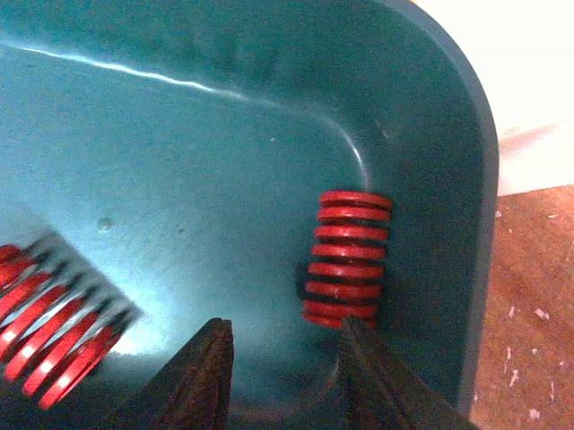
1. I'd like to know how much farther the spot at <246, 193> is than the large spring near <49, 344> from where the camera is. (in millimeters)
32
2. From where this photo was taken, how far away is the teal tray near <180, 161>, in millimeters?
146
3. Does the spot at <467, 415> lie farther from the camera than the spot at <361, 182>? (yes/no)
no
4. Compute the norm of the vector from the spot at <246, 193> to the teal tray near <180, 161>. (in millimeters)
30
5. I'd like the distance from the camera to the short spring near <349, 260>. (in millimeters)
137
6. Tell me the distance from the camera to the spot at <94, 358>. (in millimeters)
119
